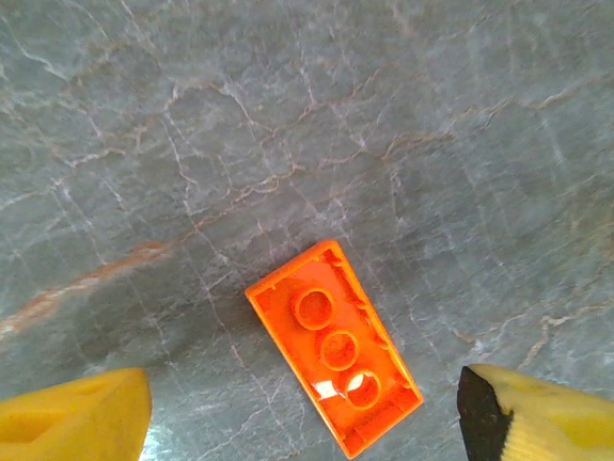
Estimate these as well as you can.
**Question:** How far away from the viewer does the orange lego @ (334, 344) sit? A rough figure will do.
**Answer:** 5 inches.

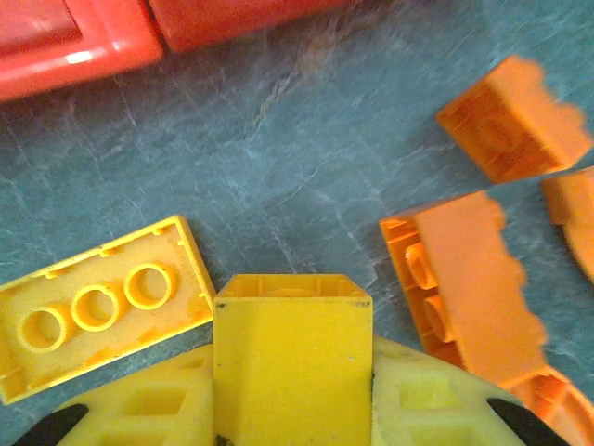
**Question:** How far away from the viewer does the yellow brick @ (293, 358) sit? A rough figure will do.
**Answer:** 3 inches.

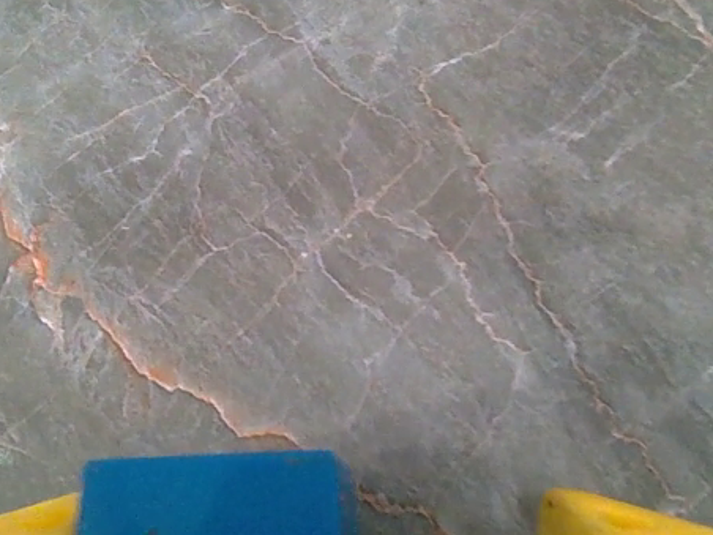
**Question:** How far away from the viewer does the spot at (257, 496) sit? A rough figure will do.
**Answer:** 3 inches.

